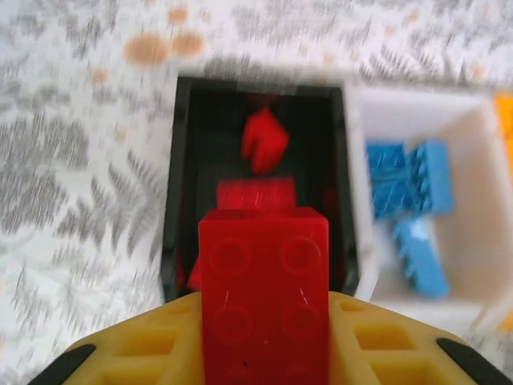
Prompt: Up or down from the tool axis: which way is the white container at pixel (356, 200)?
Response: down

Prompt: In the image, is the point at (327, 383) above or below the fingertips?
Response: below

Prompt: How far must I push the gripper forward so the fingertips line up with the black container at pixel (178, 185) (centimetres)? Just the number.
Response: 10.7

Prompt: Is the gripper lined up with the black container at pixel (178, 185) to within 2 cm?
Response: no

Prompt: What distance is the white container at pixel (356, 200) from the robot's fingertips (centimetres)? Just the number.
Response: 12.8

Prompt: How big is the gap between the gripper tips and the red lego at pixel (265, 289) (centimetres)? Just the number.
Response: 2.3

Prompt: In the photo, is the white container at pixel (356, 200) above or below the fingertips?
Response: above

